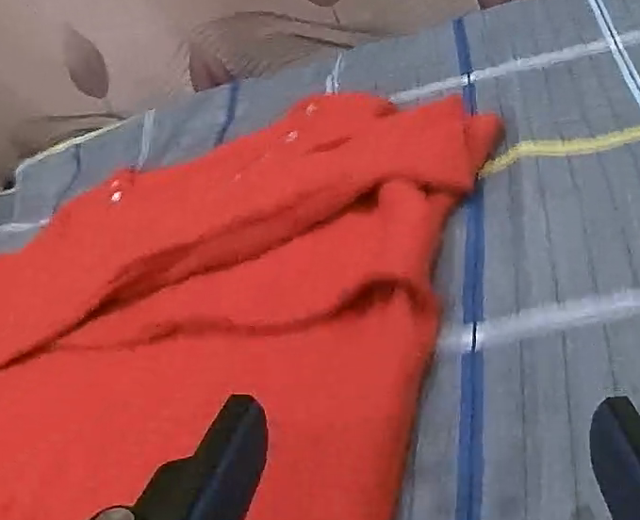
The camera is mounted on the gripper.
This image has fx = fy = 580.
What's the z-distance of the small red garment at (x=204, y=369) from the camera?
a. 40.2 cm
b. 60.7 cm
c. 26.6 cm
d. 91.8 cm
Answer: c.
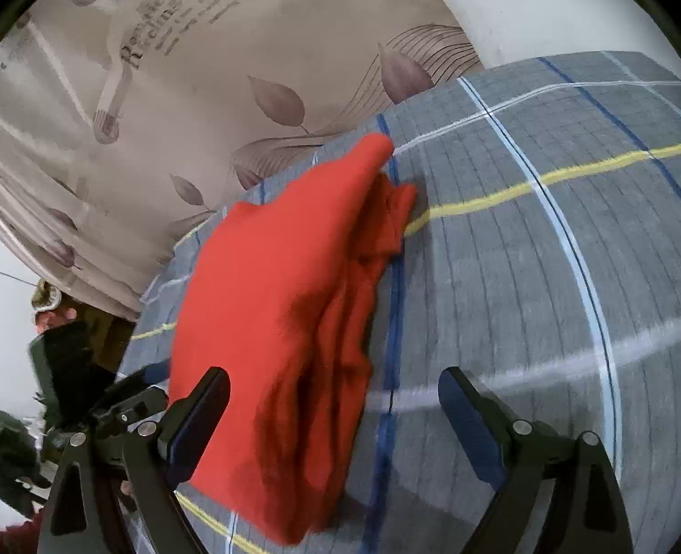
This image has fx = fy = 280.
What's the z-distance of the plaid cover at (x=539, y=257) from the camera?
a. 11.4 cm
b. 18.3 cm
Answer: a.
